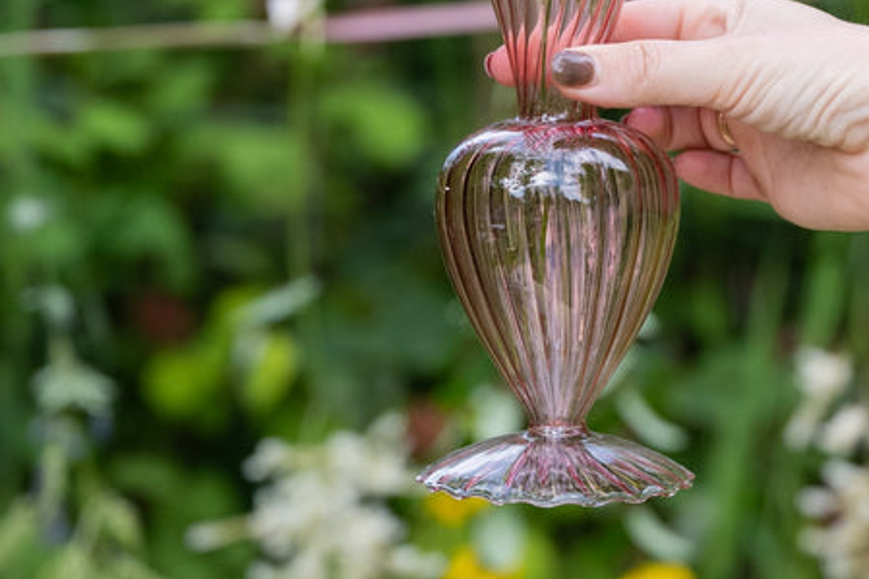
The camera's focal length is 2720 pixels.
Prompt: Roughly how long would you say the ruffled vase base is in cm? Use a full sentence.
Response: From one end to the other, the ruffled vase base is roughly 8.4 centimeters.

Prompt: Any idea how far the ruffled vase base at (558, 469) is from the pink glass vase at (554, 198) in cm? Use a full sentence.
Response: The direct distance between the ruffled vase base at (558, 469) and the pink glass vase at (554, 198) works out to 8.5 centimeters.

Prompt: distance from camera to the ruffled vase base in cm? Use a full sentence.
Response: The picture puts the ruffled vase base at a depth of 85.5 centimeters.

